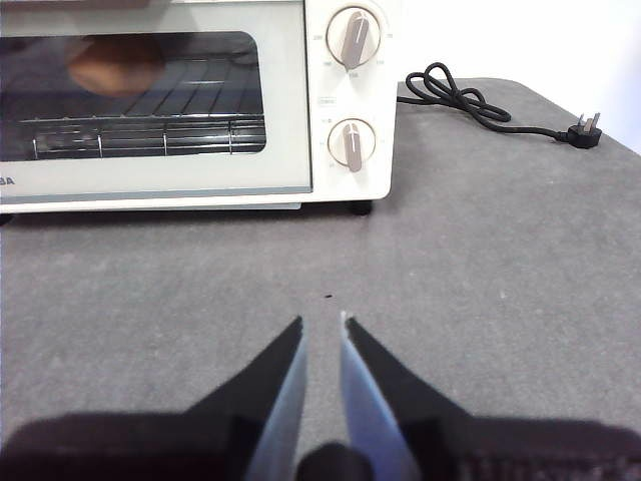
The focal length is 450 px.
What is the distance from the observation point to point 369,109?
0.34m

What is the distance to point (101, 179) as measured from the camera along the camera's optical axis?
0.36 metres

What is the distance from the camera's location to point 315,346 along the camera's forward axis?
0.923 feet

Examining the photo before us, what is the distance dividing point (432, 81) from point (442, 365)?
49.3 centimetres

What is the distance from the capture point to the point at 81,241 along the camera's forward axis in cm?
37.4

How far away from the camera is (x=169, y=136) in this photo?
0.35 metres

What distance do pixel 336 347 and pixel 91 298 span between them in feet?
0.57

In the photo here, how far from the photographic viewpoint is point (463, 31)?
0.75 metres

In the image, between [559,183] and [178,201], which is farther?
[559,183]

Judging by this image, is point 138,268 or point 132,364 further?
point 138,268

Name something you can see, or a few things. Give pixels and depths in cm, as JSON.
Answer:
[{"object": "table", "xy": [481, 261], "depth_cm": 35.5}, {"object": "oven", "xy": [285, 110], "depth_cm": 33.8}, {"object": "potato", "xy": [116, 62], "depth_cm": 31.4}]

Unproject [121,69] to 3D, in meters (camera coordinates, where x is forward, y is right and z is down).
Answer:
(0.318, -0.145, -0.119)

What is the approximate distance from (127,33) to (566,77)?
785 millimetres

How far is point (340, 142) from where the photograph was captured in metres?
0.35

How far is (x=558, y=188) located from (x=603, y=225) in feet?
0.23

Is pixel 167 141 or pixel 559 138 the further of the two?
pixel 559 138

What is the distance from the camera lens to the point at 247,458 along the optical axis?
0.07m

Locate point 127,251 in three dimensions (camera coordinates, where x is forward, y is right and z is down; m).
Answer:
(0.362, -0.160, 0.010)
